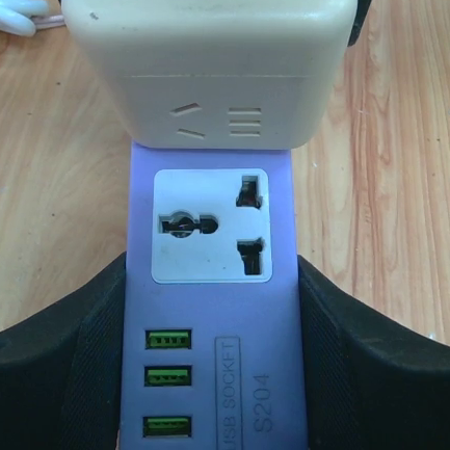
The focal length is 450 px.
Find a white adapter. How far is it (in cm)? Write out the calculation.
Pixel: (209, 29)
Opposite edges: (82, 50), (344, 50)
Apparent size = 344 - 82 = 262 px
True size ~ 5.1 cm
Depth = focal length * true size / apparent size = 450 * 5.1 / 262 = 8.8 cm
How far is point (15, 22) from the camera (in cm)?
21.0
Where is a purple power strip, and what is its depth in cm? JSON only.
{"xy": [242, 400], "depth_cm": 11.6}
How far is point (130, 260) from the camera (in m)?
0.13
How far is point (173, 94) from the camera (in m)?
0.10
